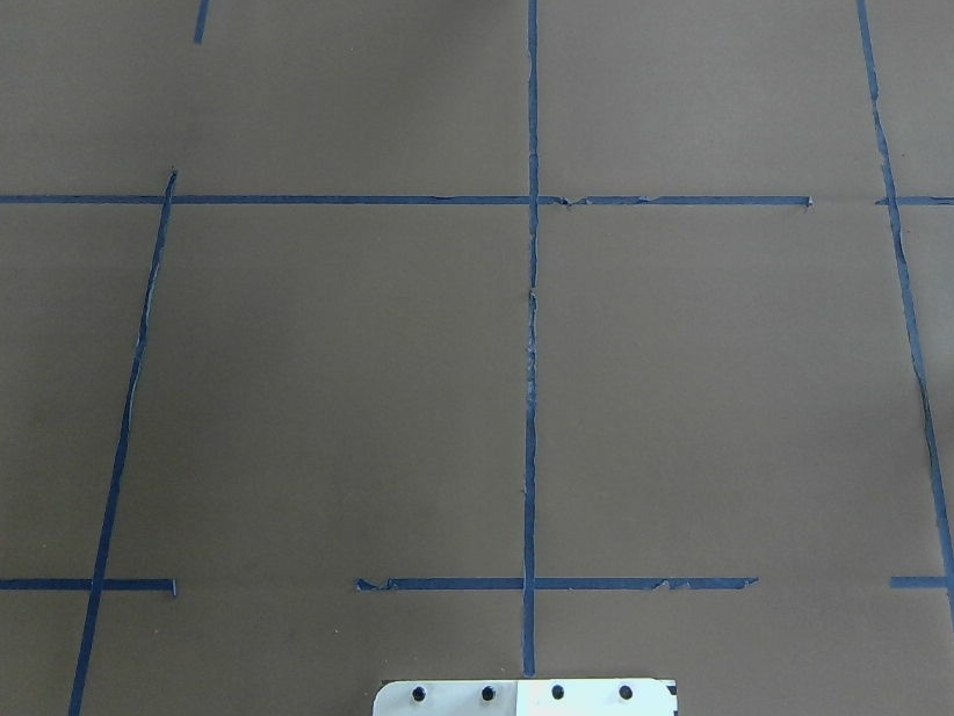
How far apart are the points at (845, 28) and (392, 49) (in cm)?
54.6
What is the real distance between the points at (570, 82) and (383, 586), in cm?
58.3
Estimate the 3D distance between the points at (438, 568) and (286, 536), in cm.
14.8
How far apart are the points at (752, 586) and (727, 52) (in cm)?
60.3
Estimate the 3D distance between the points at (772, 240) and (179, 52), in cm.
72.5
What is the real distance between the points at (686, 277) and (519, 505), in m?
0.293
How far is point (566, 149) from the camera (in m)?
0.924
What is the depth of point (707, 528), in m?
0.777
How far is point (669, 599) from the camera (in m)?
0.755
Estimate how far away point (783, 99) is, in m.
0.944
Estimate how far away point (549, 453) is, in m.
0.799
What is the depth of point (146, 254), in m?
0.866
